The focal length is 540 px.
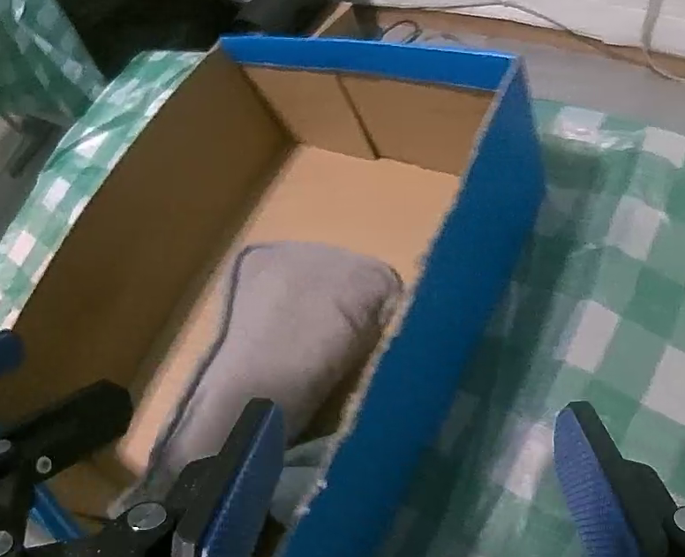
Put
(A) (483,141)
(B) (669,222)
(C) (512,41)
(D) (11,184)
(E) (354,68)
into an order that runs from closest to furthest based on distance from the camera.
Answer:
(A) (483,141), (B) (669,222), (E) (354,68), (C) (512,41), (D) (11,184)

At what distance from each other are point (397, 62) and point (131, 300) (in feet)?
0.772

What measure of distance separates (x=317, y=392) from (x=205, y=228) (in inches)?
7.01

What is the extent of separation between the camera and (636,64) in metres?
0.776

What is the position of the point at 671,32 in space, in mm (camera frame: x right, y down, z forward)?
(512, -399, 690)

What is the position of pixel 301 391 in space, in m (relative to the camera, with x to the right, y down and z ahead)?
(-0.022, 0.058, 0.276)

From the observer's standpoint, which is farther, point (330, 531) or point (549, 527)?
point (549, 527)

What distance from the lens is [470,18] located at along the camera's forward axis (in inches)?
36.56

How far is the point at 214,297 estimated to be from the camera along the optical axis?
1.269 ft

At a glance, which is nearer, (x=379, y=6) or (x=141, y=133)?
(x=141, y=133)

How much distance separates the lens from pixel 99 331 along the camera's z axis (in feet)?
1.129

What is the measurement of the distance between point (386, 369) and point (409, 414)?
4.7 cm

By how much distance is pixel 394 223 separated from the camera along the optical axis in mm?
357

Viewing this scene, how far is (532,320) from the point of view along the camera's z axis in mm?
281

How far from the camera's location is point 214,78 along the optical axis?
1.190ft

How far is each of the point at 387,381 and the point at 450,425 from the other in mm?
100

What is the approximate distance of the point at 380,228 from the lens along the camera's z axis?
361 mm

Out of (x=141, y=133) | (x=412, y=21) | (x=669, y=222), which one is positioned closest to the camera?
(x=669, y=222)

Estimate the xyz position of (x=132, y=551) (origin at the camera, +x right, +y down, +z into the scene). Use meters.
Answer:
(-0.033, 0.041, 0.072)

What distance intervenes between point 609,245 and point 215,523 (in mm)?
259

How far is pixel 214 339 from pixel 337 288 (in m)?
0.084

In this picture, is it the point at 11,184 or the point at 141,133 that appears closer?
the point at 141,133

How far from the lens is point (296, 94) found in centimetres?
37.1
